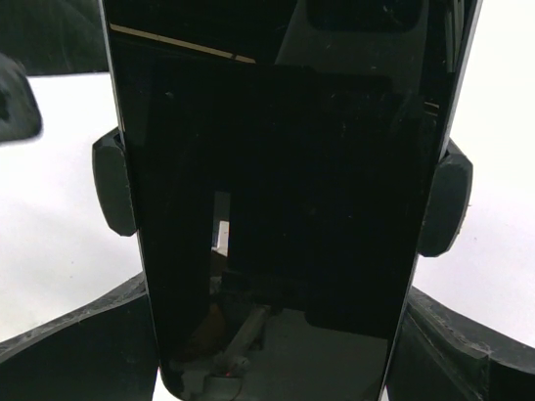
From the tips of the fingers, how far is it to the phone at (x=287, y=98)? A rough figure will do.
~8cm
